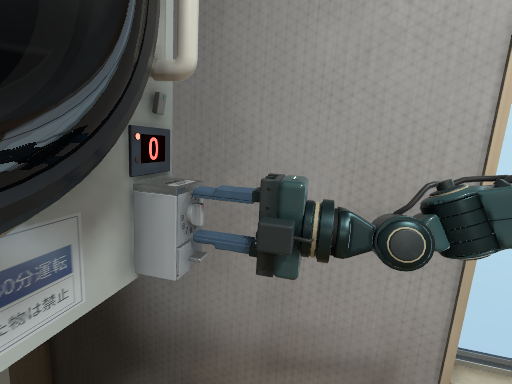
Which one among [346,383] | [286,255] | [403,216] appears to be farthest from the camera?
[346,383]

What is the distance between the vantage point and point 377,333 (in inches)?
28.48

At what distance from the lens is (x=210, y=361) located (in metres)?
0.871

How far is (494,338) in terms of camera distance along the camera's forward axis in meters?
0.734

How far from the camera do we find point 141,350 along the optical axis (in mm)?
935

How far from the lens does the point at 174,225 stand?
31.0 centimetres

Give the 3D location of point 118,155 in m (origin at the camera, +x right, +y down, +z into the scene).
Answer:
(-0.146, -0.039, 0.289)

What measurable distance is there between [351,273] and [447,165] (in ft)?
1.129

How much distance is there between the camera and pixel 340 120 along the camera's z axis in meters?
0.663

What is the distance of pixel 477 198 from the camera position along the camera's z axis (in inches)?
9.75

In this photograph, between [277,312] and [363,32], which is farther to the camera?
[277,312]

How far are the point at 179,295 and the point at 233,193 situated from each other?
2.210 ft

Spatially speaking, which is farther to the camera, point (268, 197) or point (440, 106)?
point (440, 106)

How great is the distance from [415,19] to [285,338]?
2.838ft

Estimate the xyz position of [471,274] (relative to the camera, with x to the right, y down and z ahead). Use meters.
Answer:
(0.503, 0.192, 0.637)

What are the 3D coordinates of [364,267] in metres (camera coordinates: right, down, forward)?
(0.280, 0.195, 0.705)

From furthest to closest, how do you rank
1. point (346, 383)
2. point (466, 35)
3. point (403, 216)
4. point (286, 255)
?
1. point (346, 383)
2. point (466, 35)
3. point (286, 255)
4. point (403, 216)

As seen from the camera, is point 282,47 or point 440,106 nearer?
point 440,106

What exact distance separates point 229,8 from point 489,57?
0.595 metres

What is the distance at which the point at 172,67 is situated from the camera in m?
0.262

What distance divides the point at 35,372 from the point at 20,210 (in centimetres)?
127.3

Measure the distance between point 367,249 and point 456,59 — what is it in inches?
22.19

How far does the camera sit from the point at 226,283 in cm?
81.2
